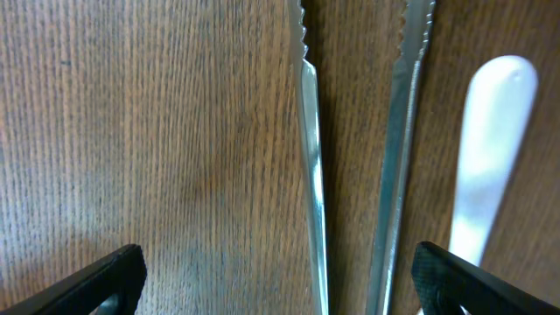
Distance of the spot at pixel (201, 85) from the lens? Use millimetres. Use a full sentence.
The z-distance from the camera to the spot at pixel (201, 85) is 100 millimetres.
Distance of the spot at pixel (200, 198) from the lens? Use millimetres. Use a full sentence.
The z-distance from the camera to the spot at pixel (200, 198) is 112 millimetres.
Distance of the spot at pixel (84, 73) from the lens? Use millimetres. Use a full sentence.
The z-distance from the camera to the spot at pixel (84, 73) is 99 millimetres.
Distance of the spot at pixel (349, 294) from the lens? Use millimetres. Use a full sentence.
The z-distance from the camera to the spot at pixel (349, 294) is 125 millimetres.
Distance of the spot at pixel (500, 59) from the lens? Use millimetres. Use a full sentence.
The z-distance from the camera to the spot at pixel (500, 59) is 94 millimetres.
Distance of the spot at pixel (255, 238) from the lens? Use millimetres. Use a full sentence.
The z-distance from the camera to the spot at pixel (255, 238) is 117 millimetres.
